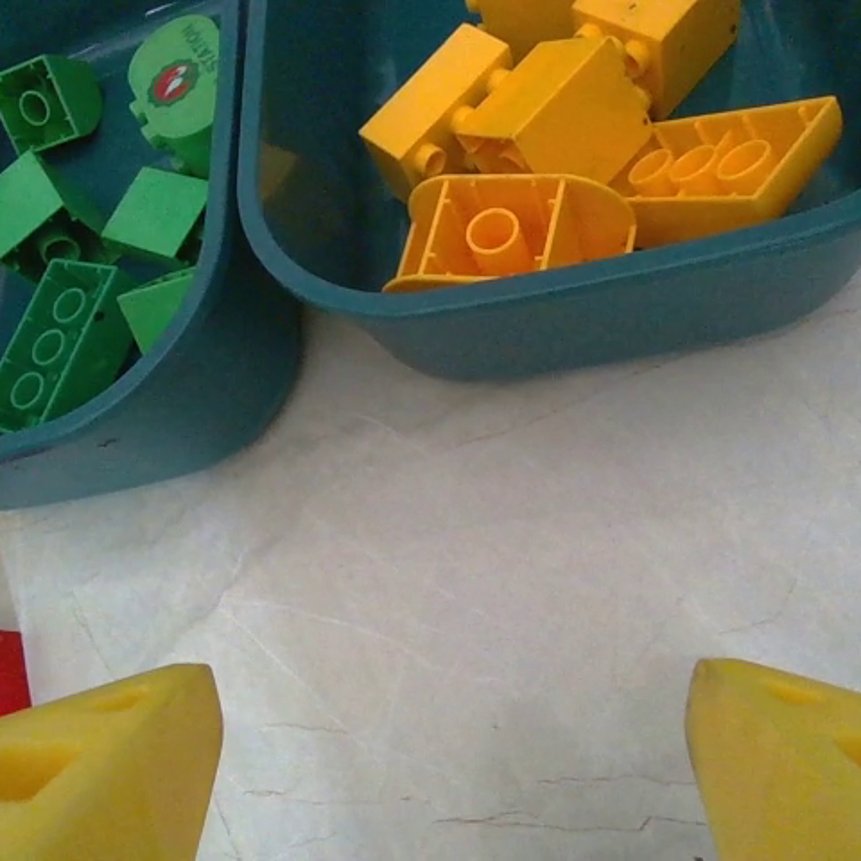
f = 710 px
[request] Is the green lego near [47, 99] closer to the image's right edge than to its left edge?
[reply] no
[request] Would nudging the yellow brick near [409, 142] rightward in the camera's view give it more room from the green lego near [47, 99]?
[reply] yes
